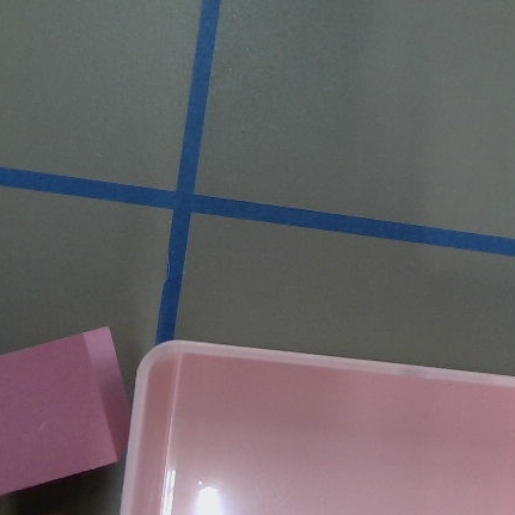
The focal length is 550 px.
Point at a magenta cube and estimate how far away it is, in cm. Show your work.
Location: (47, 409)
Endpoints: (29, 348), (64, 476)
Span in pixels = √((64 - 29)² + (476 - 348)²) = 133 px
Real span ≈ 5.9 cm
Distance from the camera = focal length × real span / span in pixels = 550 × 5.9 / 133 = 24.4 cm
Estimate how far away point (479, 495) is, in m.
0.315
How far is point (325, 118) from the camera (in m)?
0.314
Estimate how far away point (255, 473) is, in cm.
30.8
